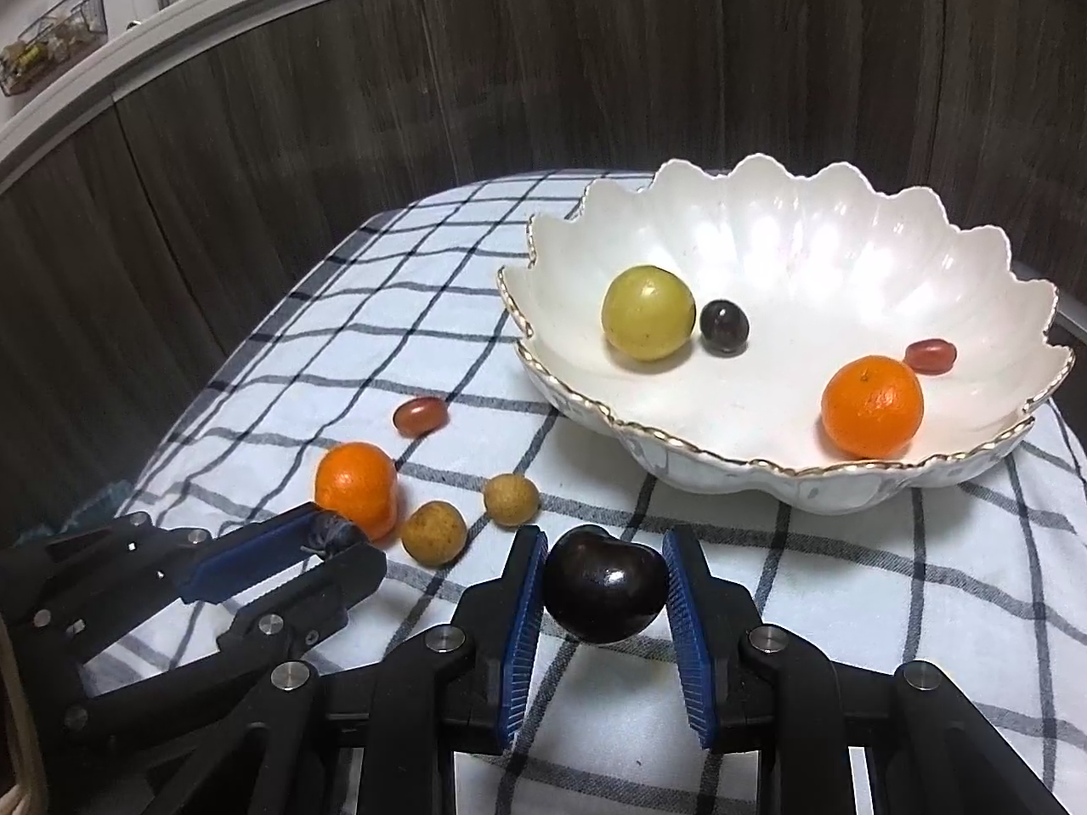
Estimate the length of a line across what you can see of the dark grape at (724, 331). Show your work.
True size ~ 3.0 cm
Opposite edges: (724, 299), (724, 356)
Size in the image = 356 - 299 = 57 px
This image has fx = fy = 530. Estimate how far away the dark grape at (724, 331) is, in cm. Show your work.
Depth = focal length * true size / size in the image = 530 * 3.0 / 57 = 27.9 cm
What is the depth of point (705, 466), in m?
0.152
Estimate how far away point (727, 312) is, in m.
0.262
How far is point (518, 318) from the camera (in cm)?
22.1
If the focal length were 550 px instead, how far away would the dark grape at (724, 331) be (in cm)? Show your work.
Depth = focal length * true size / size in the image = 550 * 3.0 / 57 = 28.9 cm
